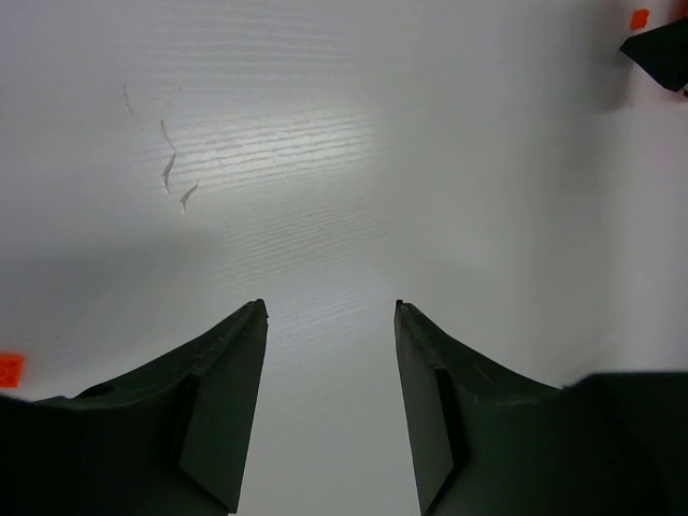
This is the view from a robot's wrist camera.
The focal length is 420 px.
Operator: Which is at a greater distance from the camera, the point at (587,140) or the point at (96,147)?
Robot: the point at (587,140)
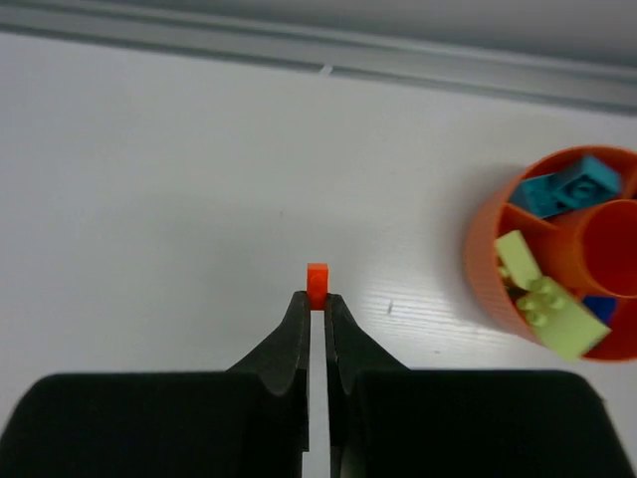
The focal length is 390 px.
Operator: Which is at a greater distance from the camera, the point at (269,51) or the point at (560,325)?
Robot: the point at (269,51)
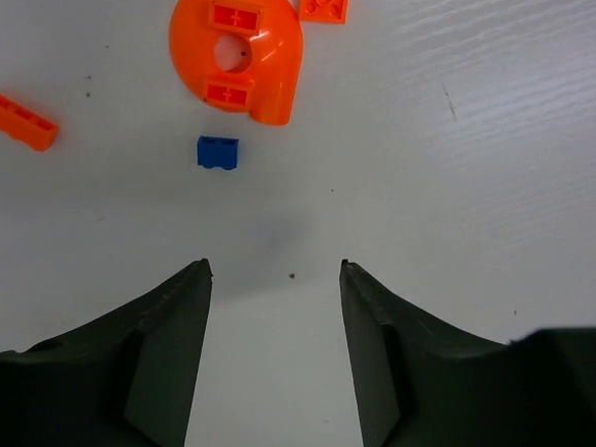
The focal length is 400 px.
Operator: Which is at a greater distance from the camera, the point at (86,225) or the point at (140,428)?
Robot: the point at (86,225)
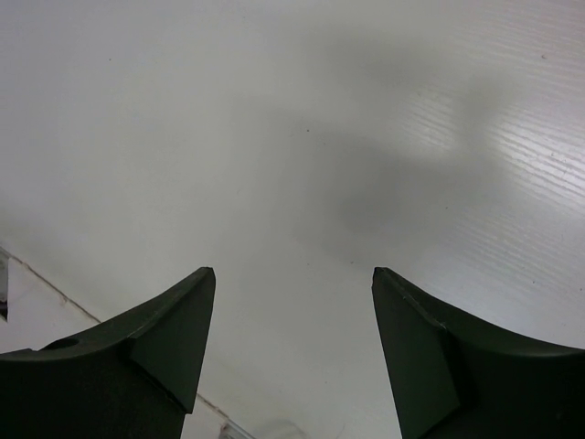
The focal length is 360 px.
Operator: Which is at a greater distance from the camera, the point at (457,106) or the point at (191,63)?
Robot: the point at (191,63)
